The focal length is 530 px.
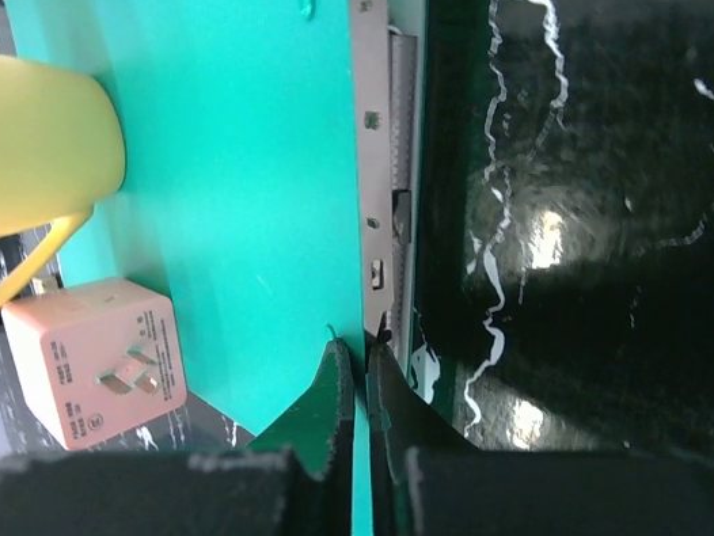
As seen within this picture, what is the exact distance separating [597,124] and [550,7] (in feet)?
0.08

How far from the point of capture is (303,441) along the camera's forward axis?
0.260 feet

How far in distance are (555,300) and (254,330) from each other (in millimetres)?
112

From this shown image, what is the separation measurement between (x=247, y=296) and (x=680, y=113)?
14.2cm

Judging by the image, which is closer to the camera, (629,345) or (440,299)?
(629,345)

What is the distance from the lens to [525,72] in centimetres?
11.3

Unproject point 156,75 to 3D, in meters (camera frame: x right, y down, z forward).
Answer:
(-0.073, -0.070, 0.197)

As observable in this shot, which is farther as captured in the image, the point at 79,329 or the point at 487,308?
the point at 79,329

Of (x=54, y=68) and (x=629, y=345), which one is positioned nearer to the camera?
(x=629, y=345)

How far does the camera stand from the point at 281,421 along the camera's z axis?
89mm

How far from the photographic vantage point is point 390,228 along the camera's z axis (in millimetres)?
141

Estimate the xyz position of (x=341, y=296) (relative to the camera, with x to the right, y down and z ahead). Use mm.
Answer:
(-4, 8, 150)

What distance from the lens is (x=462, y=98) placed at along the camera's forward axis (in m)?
0.12

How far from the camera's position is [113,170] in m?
0.24

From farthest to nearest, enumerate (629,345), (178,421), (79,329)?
(178,421) > (79,329) > (629,345)

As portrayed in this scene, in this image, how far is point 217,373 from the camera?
22.9 cm

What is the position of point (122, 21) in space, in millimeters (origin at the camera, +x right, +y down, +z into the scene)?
(-88, -93, 203)

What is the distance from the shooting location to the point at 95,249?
29.7cm

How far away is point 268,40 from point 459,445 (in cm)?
11.7

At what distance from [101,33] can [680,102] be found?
0.22 m

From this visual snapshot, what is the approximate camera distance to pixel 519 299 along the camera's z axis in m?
0.13

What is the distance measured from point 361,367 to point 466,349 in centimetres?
3.6

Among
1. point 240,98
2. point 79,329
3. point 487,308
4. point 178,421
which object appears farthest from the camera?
point 178,421
